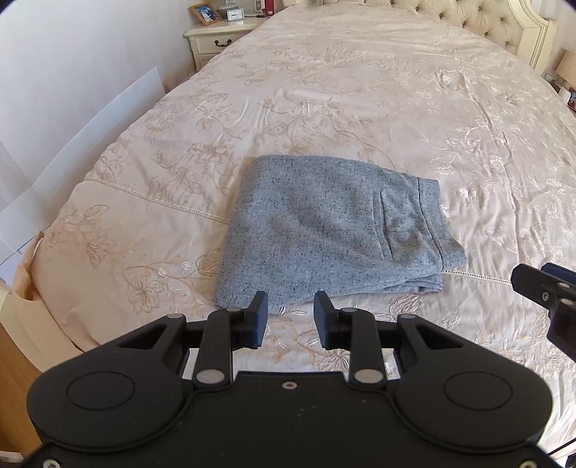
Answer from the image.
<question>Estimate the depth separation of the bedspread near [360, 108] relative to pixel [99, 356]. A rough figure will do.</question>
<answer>roughly 48 centimetres</answer>
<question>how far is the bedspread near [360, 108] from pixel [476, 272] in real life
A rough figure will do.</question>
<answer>roughly 41 centimetres</answer>
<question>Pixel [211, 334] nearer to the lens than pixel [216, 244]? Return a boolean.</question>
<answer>true</answer>
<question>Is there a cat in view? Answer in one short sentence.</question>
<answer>No, there is no cat in view.</answer>
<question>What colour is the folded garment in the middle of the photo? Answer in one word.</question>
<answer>Grey</answer>
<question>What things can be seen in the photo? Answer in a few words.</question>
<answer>Bed, folded clothing, bedside table, black gripper</answer>
